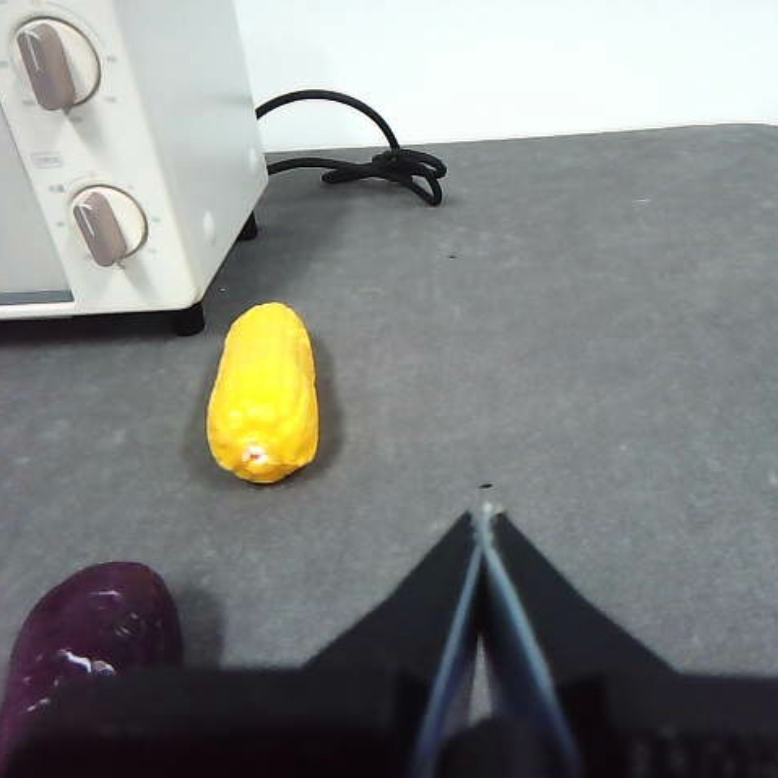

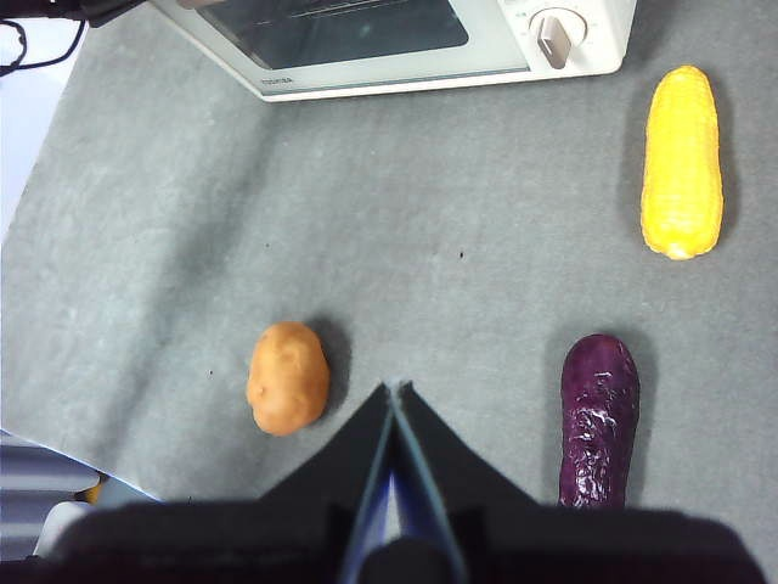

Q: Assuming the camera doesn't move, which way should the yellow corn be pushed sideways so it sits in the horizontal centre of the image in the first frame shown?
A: right
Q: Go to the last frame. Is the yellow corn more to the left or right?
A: right
